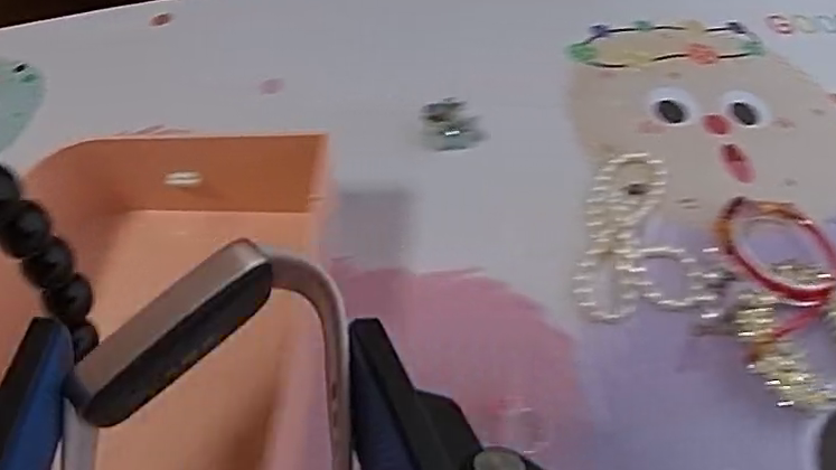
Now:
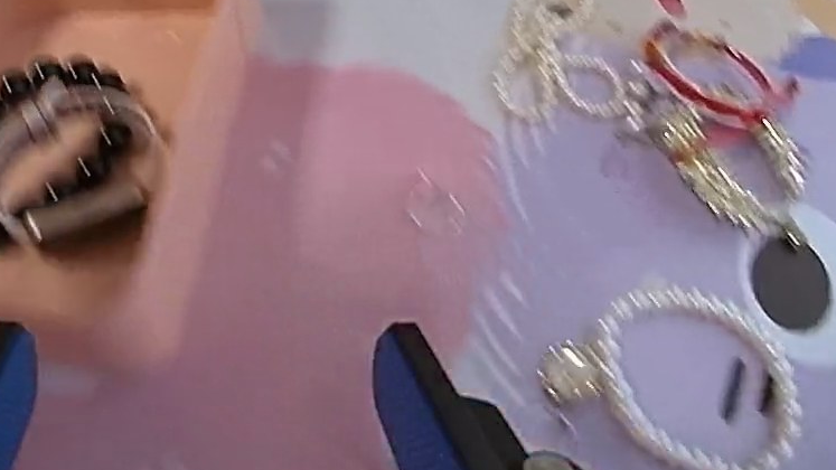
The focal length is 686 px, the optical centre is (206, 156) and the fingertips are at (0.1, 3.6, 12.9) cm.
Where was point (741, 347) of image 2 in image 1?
out of view
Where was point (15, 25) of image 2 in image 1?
[82, 219]
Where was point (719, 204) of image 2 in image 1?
[789, 393]
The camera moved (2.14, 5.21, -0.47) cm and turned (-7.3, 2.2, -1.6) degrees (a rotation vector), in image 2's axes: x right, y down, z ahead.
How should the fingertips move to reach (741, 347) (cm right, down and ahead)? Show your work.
Same point in image 1: out of view, so can't triangulate
Depth ~ 16.8 cm
Right of the camera ~ 17.6 cm
Down from the camera ~ 6.3 cm
From the fingertips = (right, down, depth) - fingertips = (17.6, 6.3, 16.8) - (0.1, 3.6, 12.9) = (17.5, 2.7, 3.9) cm
Between the fingers? no
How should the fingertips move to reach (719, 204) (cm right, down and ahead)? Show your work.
Same point in image 1: (789, 393)
Lens distortion: too large to triangulate
Depth ~ 19.1 cm
Right of the camera ~ 18.0 cm
Down from the camera ~ 1.7 cm
From the fingertips = (right, down, depth) - fingertips = (18.0, 1.7, 19.1) - (0.1, 3.6, 12.9) = (17.9, -1.9, 6.2) cm
Between the fingers? no
